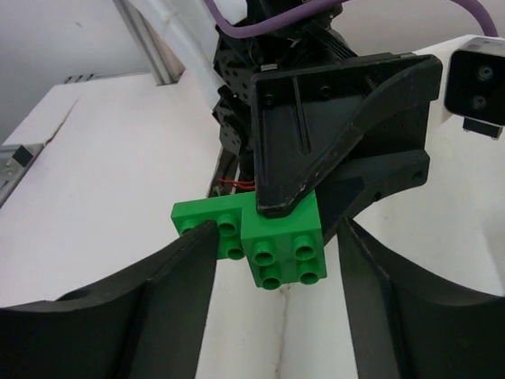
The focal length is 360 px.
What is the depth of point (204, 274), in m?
0.125
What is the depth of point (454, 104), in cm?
21.9
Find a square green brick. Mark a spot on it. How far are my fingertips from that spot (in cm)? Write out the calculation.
Where the fingertips would meet: at (277, 226), depth ≈ 14.9 cm
Square green brick: at (283, 247), depth ≈ 14.2 cm
Ahead = object depth - fingertip depth = 14.2 - 14.9 = -0.7 cm
Right of the fingertips ≈ 0.3 cm
Down from the fingertips ≈ 0.8 cm
Straight-line distance = √(ahead² + right² + down²) = √((-0.7)² + 0.3² + 0.8²) = 1.1 cm
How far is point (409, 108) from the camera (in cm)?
21.0
